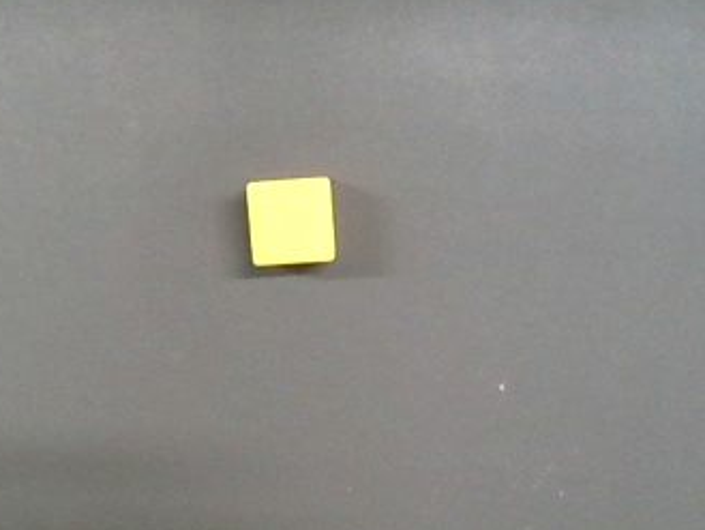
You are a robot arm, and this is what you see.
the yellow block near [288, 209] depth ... 49 cm
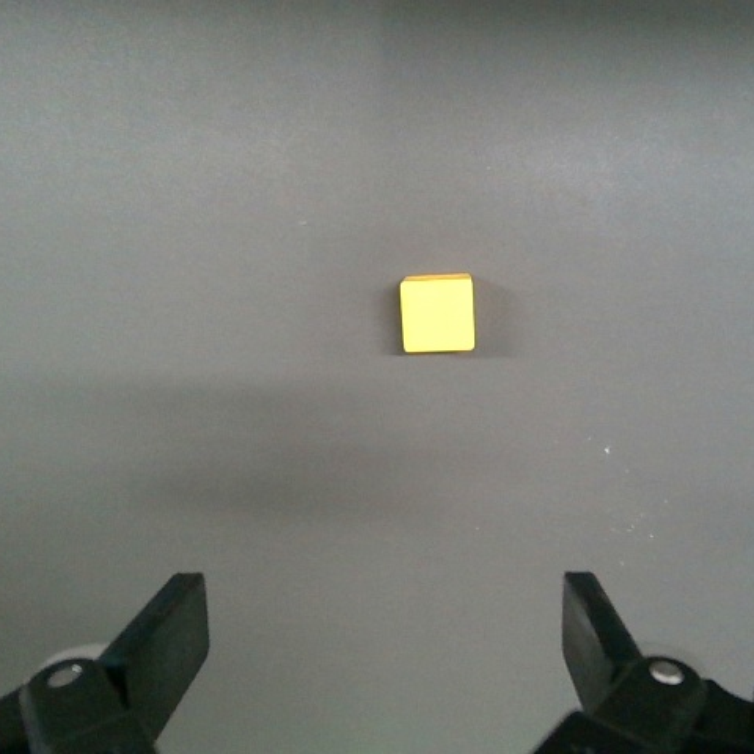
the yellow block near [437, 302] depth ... 42 cm
